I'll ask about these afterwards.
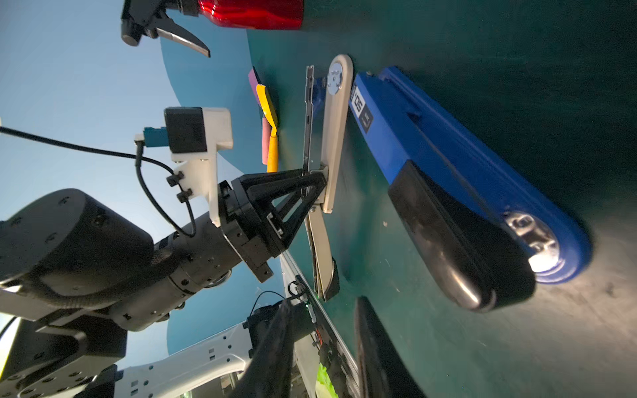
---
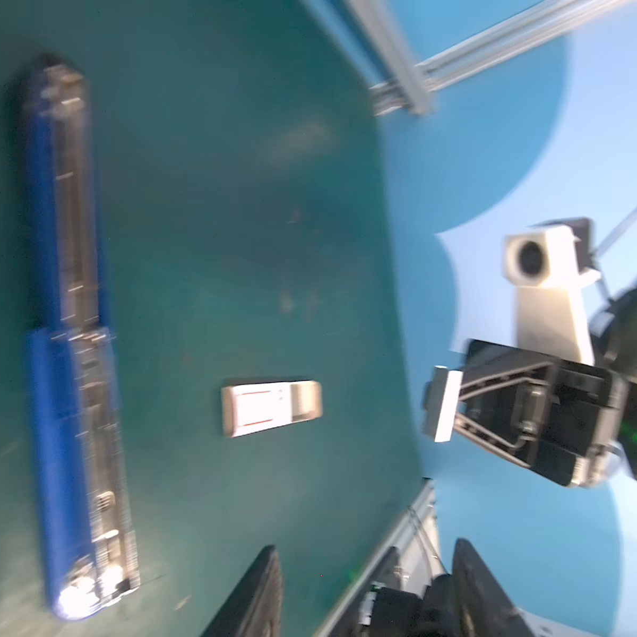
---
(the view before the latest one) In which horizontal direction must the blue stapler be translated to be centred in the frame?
left
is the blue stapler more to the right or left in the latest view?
left
